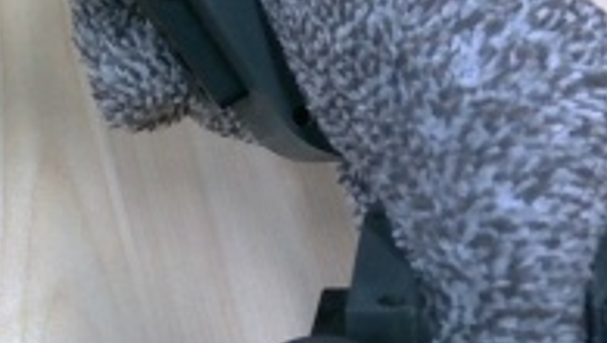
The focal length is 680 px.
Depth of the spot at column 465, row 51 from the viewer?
The spot at column 465, row 51 sits about 7.5 cm away.
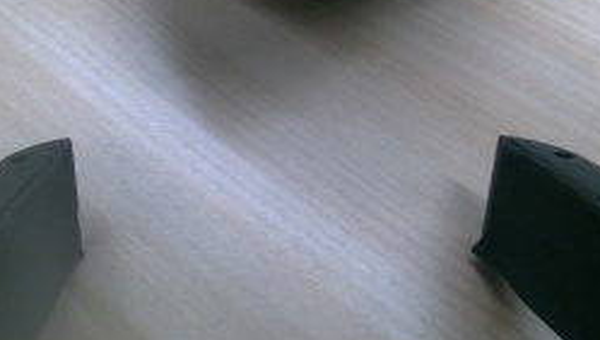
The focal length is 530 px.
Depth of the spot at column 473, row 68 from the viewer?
The spot at column 473, row 68 sits about 12.5 cm away.
